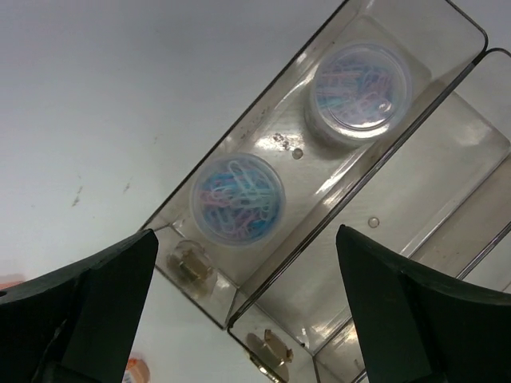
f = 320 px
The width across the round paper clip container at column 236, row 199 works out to 6 cm.
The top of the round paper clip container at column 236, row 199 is 6 cm above the table.
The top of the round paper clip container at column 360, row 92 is 6 cm above the table.
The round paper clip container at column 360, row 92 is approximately 6 cm in width.
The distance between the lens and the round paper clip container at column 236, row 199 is 19 cm.
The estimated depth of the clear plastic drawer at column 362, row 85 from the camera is 19 cm.
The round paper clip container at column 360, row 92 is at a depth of 19 cm.
